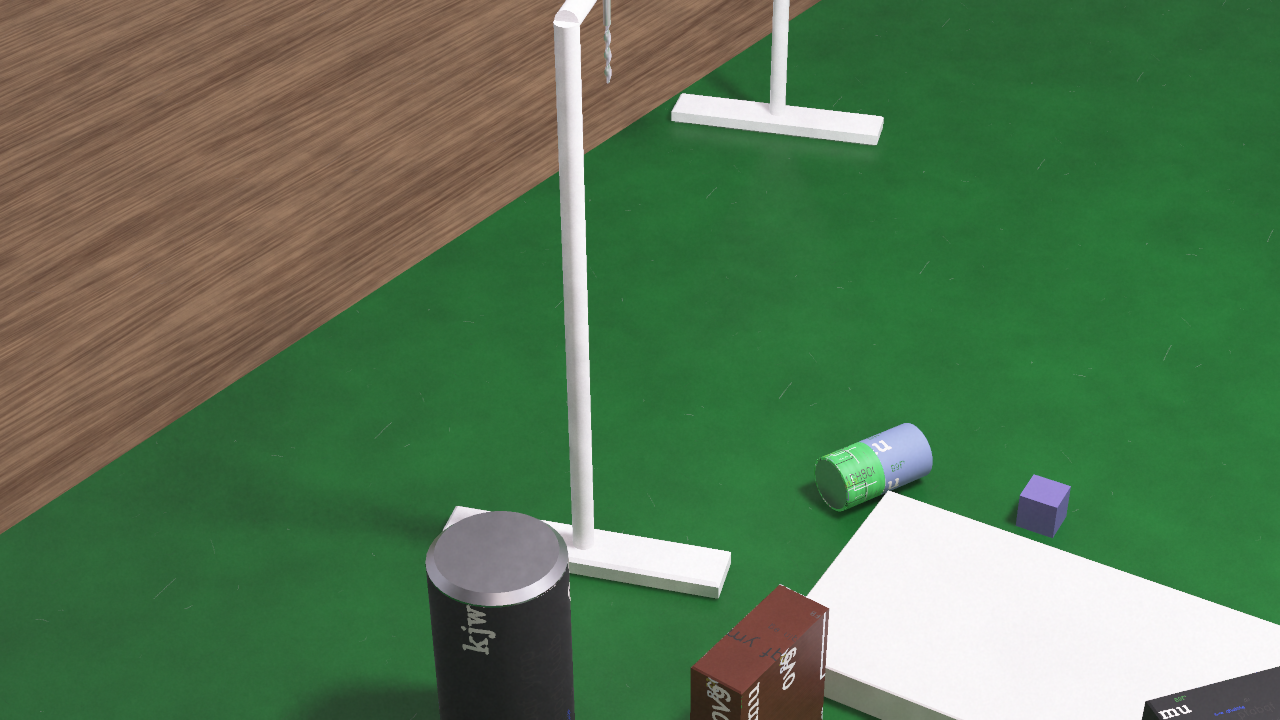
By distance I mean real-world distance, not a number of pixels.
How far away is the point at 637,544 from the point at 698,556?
3.5 centimetres

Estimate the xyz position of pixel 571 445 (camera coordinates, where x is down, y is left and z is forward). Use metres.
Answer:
(0.045, 0.036, 1.015)

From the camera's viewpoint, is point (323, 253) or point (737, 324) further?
point (323, 253)

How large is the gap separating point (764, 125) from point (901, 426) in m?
0.420

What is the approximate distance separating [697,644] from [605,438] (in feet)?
0.612

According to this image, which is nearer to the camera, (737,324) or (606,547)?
(606,547)

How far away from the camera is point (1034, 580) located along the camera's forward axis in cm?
101.6

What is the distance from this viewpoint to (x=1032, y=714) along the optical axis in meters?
0.936

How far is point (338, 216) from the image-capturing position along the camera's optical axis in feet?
8.460

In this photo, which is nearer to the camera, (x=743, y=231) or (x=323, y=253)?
(x=743, y=231)

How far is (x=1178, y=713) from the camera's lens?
2.303 feet

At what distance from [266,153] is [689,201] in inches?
57.57

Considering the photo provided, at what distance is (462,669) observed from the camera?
2.918ft

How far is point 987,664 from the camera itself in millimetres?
965

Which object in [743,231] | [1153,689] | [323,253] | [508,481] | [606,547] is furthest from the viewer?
[323,253]

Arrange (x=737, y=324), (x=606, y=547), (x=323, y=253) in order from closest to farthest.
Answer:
1. (x=606, y=547)
2. (x=737, y=324)
3. (x=323, y=253)

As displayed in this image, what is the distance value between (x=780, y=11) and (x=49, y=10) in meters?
2.035

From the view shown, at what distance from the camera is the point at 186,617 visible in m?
1.030

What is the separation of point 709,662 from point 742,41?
222.9 cm

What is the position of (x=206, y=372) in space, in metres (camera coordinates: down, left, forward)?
(0.015, 0.516, 2.283)

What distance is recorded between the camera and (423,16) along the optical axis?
10.154 feet

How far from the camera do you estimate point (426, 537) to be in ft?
3.551

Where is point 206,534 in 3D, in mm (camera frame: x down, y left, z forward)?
(99, 245, 1086)
